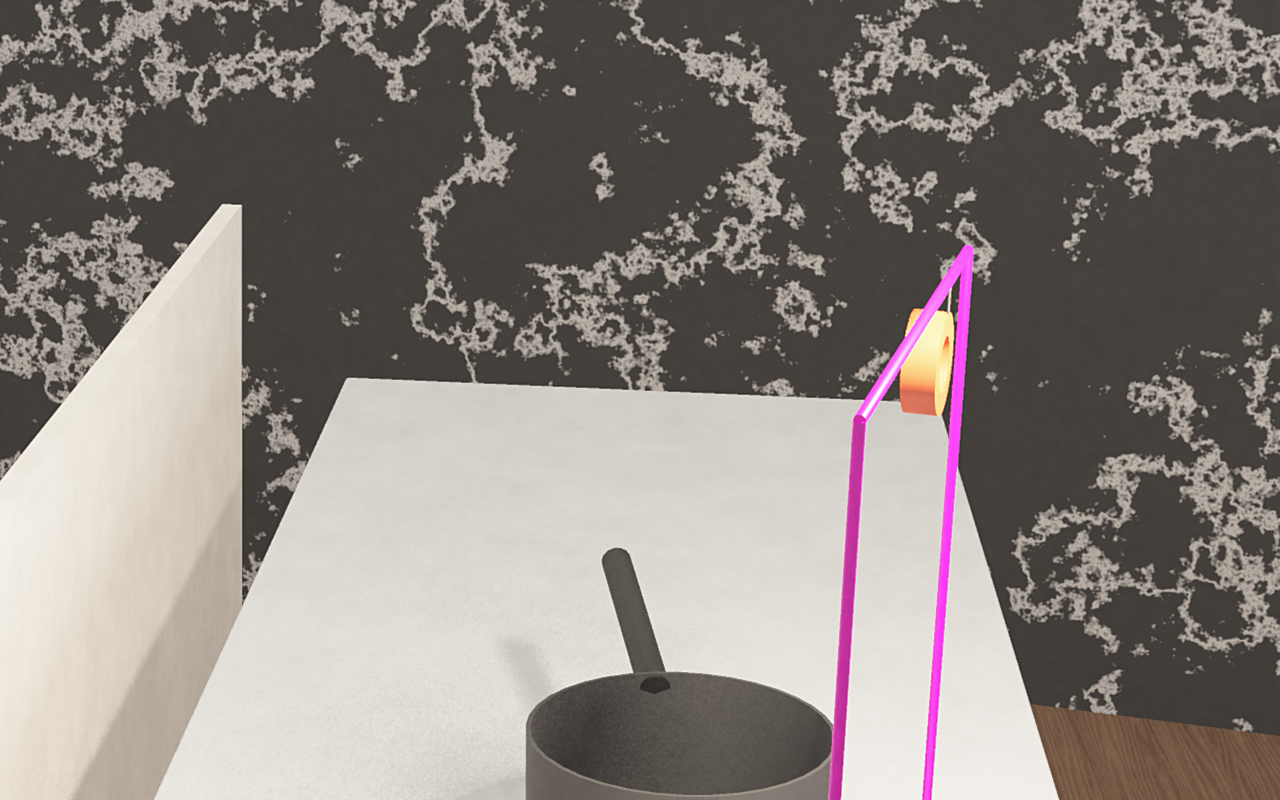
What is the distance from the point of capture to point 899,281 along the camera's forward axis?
4.262 metres

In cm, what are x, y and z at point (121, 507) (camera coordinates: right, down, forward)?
(-43.9, 9.1, 228.2)

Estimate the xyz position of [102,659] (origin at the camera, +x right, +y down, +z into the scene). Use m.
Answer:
(-0.444, 0.215, 2.231)

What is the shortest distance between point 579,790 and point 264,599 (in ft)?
2.148

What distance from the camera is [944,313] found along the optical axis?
146.0 centimetres

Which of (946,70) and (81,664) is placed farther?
(946,70)

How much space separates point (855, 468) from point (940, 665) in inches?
16.71

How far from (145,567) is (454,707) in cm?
47.9

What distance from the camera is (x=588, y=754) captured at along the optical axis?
1.808m

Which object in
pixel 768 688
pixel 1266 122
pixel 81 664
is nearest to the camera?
pixel 768 688

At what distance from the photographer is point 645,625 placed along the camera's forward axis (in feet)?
6.135

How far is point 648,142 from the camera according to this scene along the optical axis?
4.300 m

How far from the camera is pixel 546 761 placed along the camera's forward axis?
5.483 ft

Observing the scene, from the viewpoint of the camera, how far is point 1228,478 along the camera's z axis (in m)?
4.220

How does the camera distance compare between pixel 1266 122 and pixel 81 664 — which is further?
pixel 1266 122

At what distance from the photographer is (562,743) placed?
178.6 centimetres

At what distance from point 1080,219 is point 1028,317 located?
176 millimetres

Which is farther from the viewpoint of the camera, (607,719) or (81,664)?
(81,664)

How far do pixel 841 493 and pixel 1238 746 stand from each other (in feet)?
6.260

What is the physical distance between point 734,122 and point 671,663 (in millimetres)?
2219

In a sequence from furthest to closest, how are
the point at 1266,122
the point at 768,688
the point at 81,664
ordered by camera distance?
the point at 1266,122
the point at 81,664
the point at 768,688

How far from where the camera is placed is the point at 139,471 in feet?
7.724

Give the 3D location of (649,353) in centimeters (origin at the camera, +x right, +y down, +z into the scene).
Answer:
(1.5, -7.6, 439.4)
